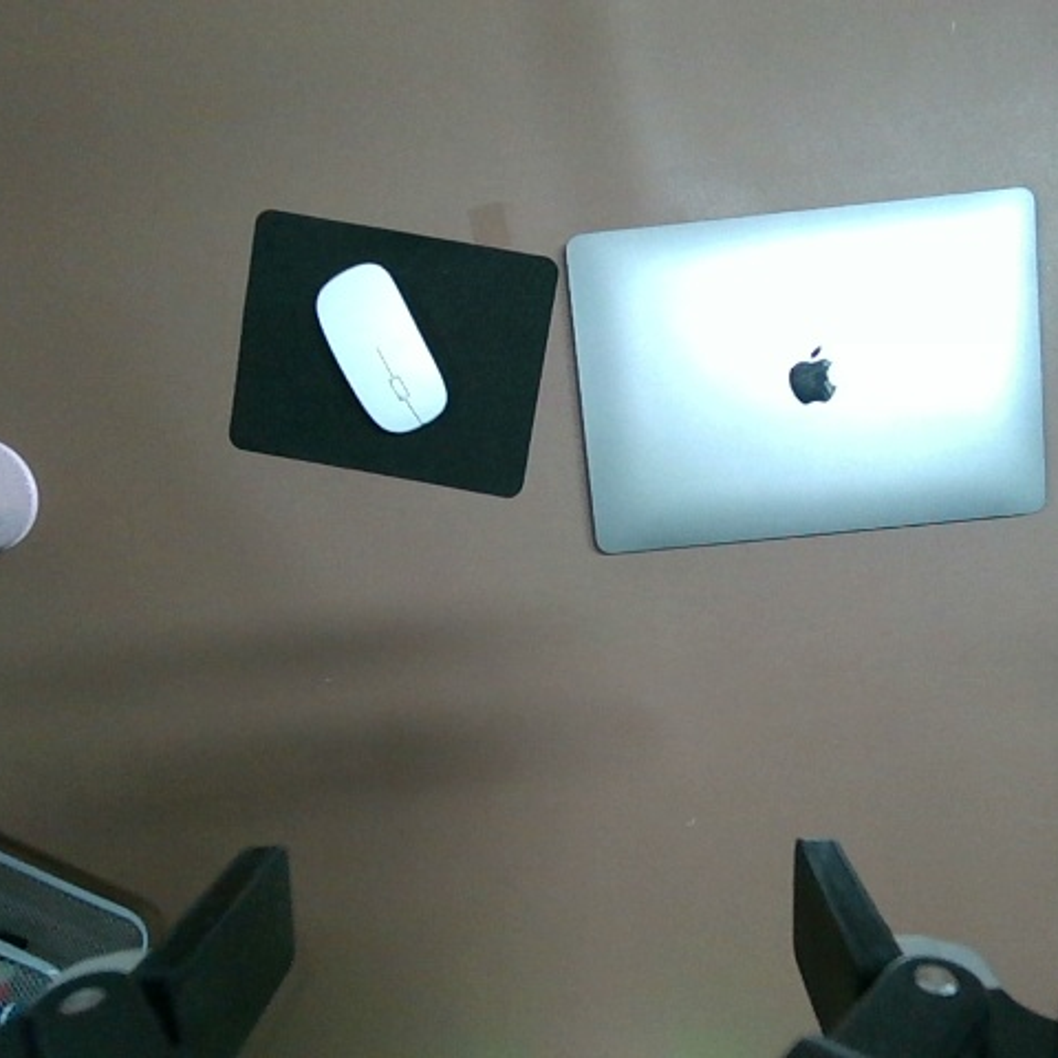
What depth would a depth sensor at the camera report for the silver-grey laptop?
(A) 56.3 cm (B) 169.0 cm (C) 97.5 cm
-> (A)
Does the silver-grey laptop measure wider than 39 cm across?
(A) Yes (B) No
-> (B)
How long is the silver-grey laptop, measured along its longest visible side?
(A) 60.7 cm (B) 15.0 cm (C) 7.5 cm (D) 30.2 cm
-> (D)
